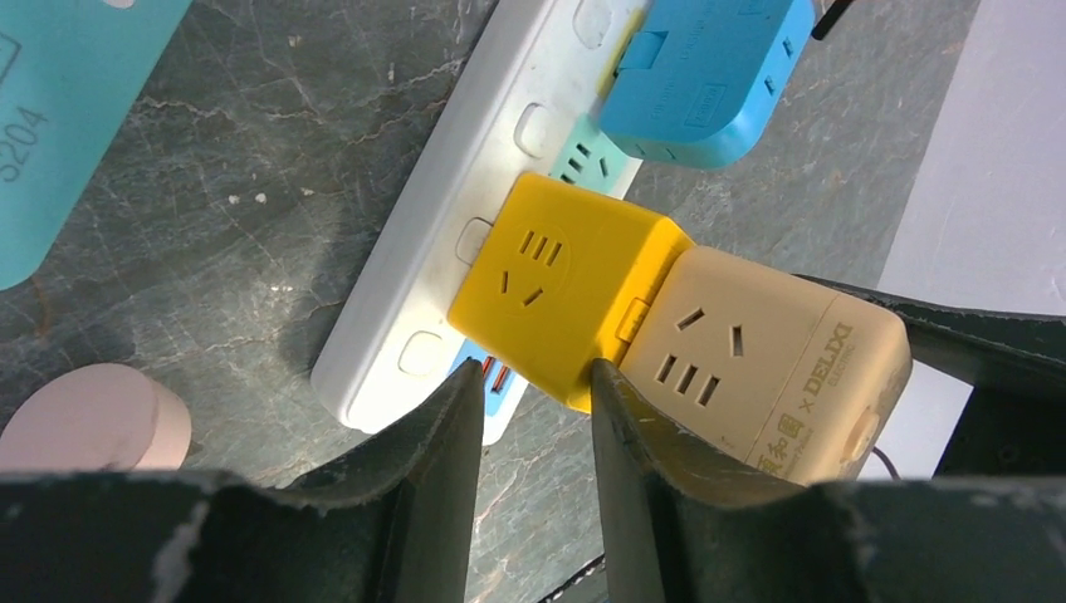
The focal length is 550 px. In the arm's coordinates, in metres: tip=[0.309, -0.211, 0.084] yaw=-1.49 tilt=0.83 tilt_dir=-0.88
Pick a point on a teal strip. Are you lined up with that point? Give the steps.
Teal strip: pixel (50, 126)
Spot straight below the gripper: (466, 329)
Offset right in the image ≈ -0.081 m
Offset up in the image ≈ 0.069 m
Image right, in the arm's axes = (cos(yaw), sin(yaw)) = (cos(-1.49), sin(-1.49)) = (0.081, -0.997)
Image up, in the arm's axes = (-sin(yaw), cos(yaw)) = (0.997, 0.081)
Move = offset right × image right + offset up × image up = -0.081 × (0.081, -0.997) + 0.069 × (0.997, 0.081) = (0.062, 0.086) m
Target = tip + move = (0.309, -0.211) + (0.062, 0.086) = (0.371, -0.125) m
Length of the move = √(0.062² + 0.086²) = 0.106 m
Lined up (within 0.02 m)? 0.106 ≥ 0.02, so no
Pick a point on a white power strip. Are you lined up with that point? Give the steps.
White power strip: pixel (416, 315)
Spot straight below the gripper: (466, 329)
Offset right in the image ≈ -0.009 m
Offset up in the image ≈ 0.002 m
Image right, in the arm's axes = (cos(yaw), sin(yaw)) = (cos(-1.49), sin(-1.49)) = (0.081, -0.997)
Image up, in the arm's axes = (-sin(yaw), cos(yaw)) = (0.997, 0.081)
Move = offset right × image right + offset up × image up = -0.009 × (0.081, -0.997) + 0.002 × (0.997, 0.081) = (0.001, 0.009) m
Target = tip + move = (0.309, -0.211) + (0.001, 0.009) = (0.310, -0.202) m
Length of the move = √(0.001² + 0.009²) = 0.009 m
Lined up (within 0.02 m)? 0.009 < 0.02, so yes
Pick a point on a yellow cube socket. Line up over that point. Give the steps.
Yellow cube socket: pixel (554, 289)
Spot straight below the gripper: (466, 329)
Offset right in the image ≈ 0.017 m
Offset up in the image ≈ 0.016 m
Image right, in the arm's axes = (cos(yaw), sin(yaw)) = (cos(-1.49), sin(-1.49)) = (0.081, -0.997)
Image up, in the arm's axes = (-sin(yaw), cos(yaw)) = (0.997, 0.081)
Move = offset right × image right + offset up × image up = 0.017 × (0.081, -0.997) + 0.016 × (0.997, 0.081) = (0.017, -0.016) m
Target = tip + move = (0.309, -0.211) + (0.017, -0.016) = (0.326, -0.227) m
Length of the move = √(0.017² + (-0.016)²) = 0.023 m
Lined up before moving (within 0.02 m)? 0.023 ≥ 0.02, so no
